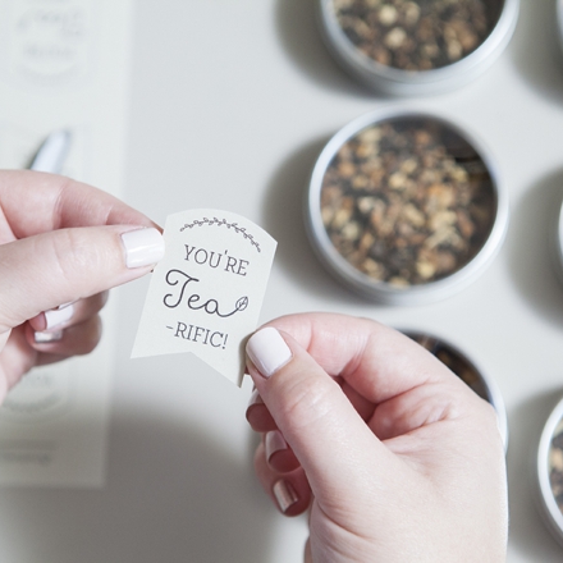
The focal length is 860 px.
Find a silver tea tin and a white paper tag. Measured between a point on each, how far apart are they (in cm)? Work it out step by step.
Silver tea tin: pixel (378, 285), depth ~ 30.1 cm
White paper tag: pixel (206, 289), depth ~ 23.0 cm
Difference in the image plane ~ 5.8 cm
Depth difference = 30.1 - 23.0 = 7.1 cm
Total distance = sqrt(difference in the image plane**2 + depth difference**2) = sqrt(5.8**2 + 7.1**2) = 9.2 cm
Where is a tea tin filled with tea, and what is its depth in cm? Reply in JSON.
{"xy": [406, 207], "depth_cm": 31.6}
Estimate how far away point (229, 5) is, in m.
0.338
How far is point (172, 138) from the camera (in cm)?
33.2
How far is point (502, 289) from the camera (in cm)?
31.9
